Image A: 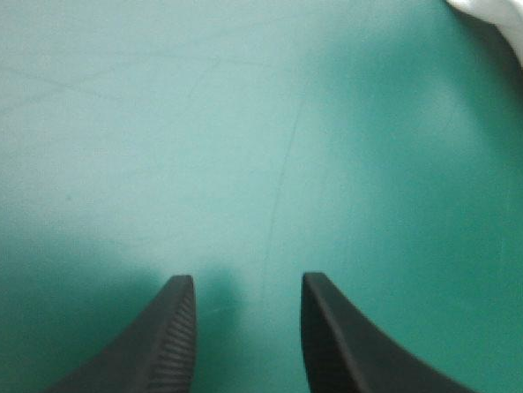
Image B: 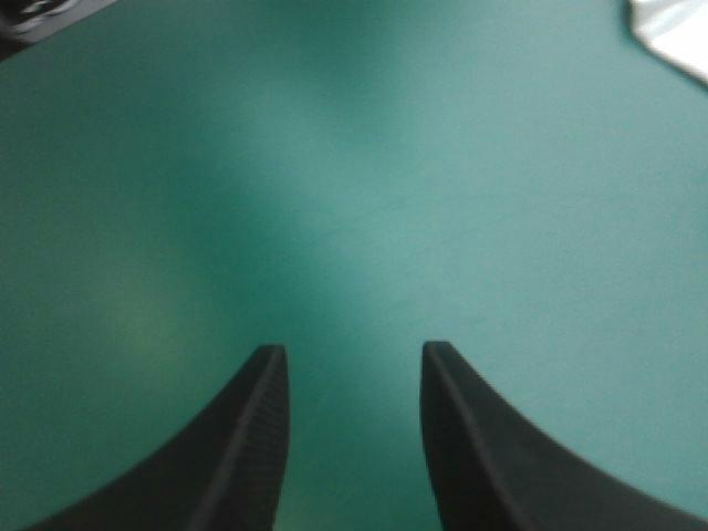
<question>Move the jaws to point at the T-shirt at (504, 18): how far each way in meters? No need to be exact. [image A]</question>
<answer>Before approaching the T-shirt at (504, 18), the arm must first move 0.12 m to the right and 0.07 m up.</answer>
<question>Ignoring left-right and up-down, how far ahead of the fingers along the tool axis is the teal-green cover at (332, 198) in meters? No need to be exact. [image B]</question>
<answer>For the fingertips to be even with the teal-green cover at (332, 198), the arm must advance 0.29 m.</answer>
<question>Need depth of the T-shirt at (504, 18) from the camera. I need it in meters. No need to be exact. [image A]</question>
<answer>In camera coordinates, the T-shirt at (504, 18) has a depth of 0.20 m.</answer>
